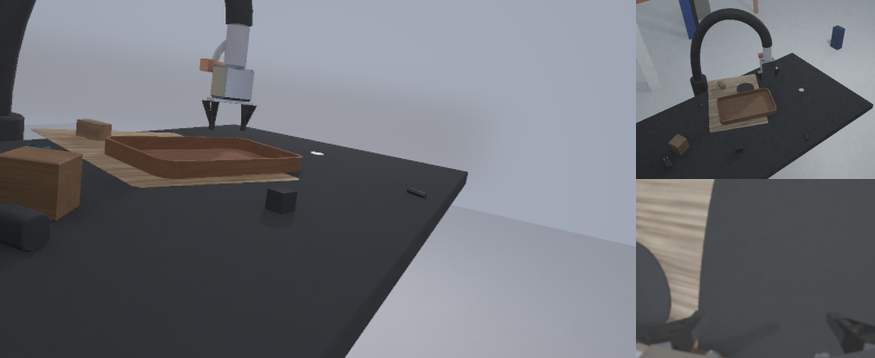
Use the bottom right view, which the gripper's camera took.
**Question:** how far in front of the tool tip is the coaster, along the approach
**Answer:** 1.0 in

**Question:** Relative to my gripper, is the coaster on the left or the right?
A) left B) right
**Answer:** A) left

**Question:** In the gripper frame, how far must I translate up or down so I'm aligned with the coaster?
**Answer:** up by 0.3 in

